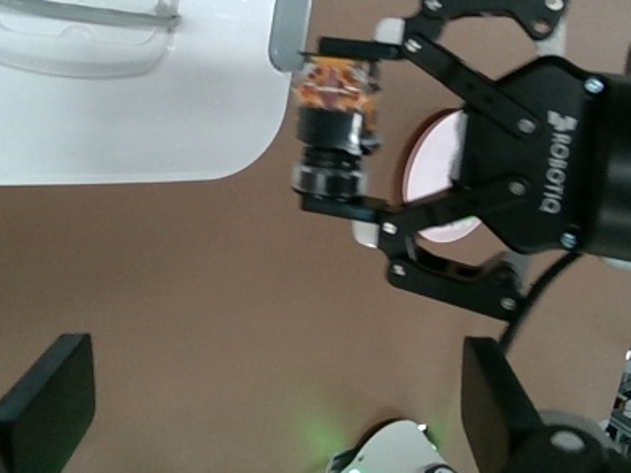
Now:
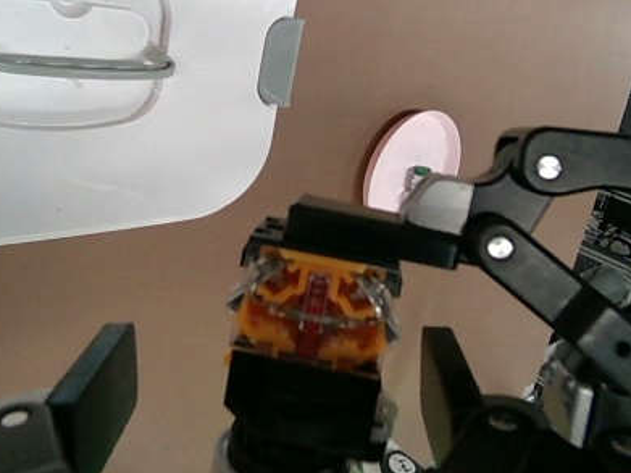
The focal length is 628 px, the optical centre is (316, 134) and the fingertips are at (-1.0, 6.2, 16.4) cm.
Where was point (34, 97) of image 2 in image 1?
[53, 47]
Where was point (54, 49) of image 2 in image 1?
out of view
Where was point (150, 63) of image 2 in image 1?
[156, 14]
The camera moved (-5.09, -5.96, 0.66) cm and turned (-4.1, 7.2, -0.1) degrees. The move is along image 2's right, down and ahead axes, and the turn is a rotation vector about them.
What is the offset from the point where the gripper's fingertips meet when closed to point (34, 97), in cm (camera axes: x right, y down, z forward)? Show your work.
Match in image 1: (53, 47)
Lens distortion: small
Corrected for the turn = (53, 47) rotated by (4.1, -7.2, 0.1) degrees = (-50, -7)
Disparity in y = -7 - 97 = -104 px
Pixels from centre = -7 - 134 = -141 px
Depth = (focal length · move down - pixels from centre · move ahead) / disparity = (628 · (-5.96) - (-141) · 0.66) / (-104) = (-3742.88 - (-93.06)) / (-104) = -3649.82 / (-104) = 35.1 cm
Right of the camera = (x - centre x) · depth / focal length = (34 - 316) · 35.1 / 628 = -15.8 cm
Down from the camera = (y - centre y) · depth / focal length = (97 - 134) · 35.1 / 628 = -2.1 cm
Offset = (right, down, depth) - fingertips = (-15.8, -2.1, 35.1) - (-1.0, 6.2, 16.4) = (-14.8, -8.3, 18.7) cm
Between the fingers? no
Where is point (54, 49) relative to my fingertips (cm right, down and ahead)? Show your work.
Match in image 1: out of view, so can't triangulate
Depth ≈ 34.2 cm
Right of the camera = (x - centre x) · depth / focal length = (54 - 316) · 34.2 / 628 = -14.3 cm
Down from the camera = (y - centre y) · depth / focal length = (49 - 134) · 34.2 / 628 = -4.6 cm
Offset = (right, down, depth) - fingertips = (-14.3, -4.6, 34.2) - (-1.0, 6.2, 16.4) = (-13.3, -10.8, 17.8) cm
Between the fingers? no
